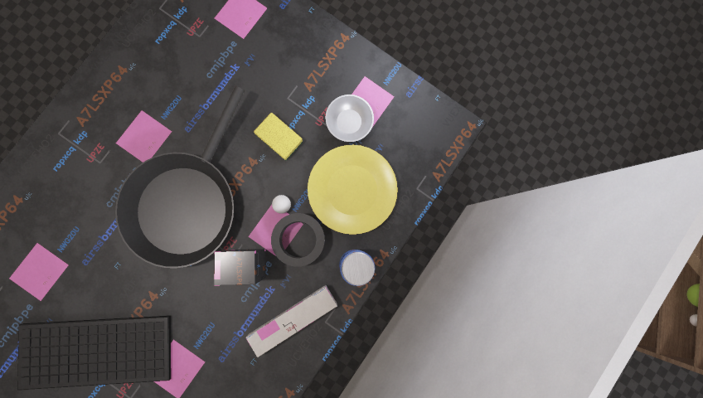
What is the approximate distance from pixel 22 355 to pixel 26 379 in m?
0.048

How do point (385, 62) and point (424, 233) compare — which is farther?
point (424, 233)

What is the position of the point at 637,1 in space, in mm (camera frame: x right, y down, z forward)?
(1265, -873, 1874)

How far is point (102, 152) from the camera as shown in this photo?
3.029 ft

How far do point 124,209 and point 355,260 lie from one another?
0.494m

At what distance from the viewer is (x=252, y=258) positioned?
78.8 centimetres

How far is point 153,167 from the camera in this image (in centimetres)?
90.1

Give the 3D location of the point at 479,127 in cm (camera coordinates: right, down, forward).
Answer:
(29.3, -16.4, 97.3)

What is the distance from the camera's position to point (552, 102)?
1.811 m

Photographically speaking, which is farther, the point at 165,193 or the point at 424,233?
the point at 424,233

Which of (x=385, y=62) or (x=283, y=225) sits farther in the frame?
(x=385, y=62)

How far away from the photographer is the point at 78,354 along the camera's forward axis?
2.853 feet

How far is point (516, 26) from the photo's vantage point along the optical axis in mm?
1834

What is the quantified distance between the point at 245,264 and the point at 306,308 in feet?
0.572

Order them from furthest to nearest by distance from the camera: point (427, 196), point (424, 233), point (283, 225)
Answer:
point (424, 233), point (427, 196), point (283, 225)

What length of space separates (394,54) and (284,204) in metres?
1.139

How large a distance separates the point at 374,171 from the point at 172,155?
16.91 inches

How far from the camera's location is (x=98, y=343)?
2.866 ft

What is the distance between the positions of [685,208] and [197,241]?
86.4cm

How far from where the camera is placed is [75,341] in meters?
0.869

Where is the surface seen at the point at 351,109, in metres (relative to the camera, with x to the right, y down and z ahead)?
(-0.001, -0.201, 0.957)

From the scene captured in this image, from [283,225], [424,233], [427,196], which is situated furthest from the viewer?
[424,233]

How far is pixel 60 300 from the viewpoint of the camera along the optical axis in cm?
89.1
